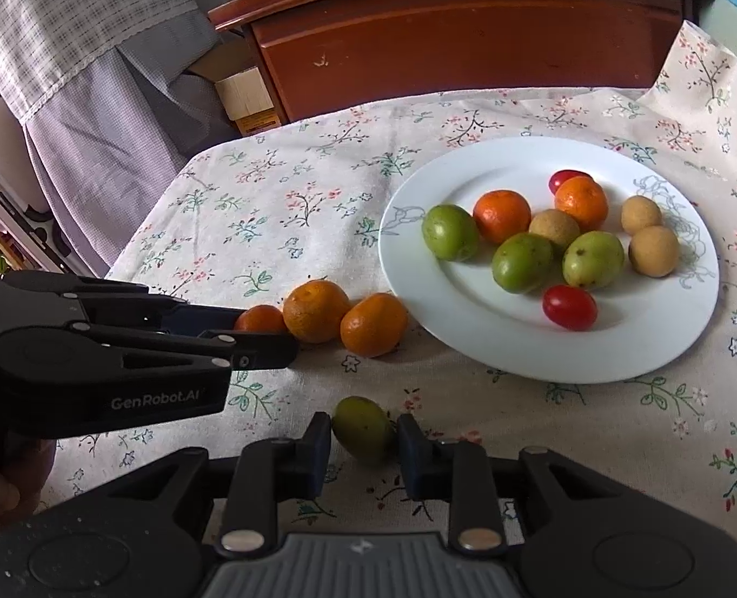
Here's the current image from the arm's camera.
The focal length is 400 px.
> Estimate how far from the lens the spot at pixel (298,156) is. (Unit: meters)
0.37 m.
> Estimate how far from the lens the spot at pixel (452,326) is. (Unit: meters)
0.18 m.
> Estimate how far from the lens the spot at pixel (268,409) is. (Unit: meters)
0.19 m.
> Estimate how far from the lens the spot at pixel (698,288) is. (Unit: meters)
0.16 m.
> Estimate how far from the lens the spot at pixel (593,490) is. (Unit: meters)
0.07 m.
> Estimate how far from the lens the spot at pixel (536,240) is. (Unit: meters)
0.19 m.
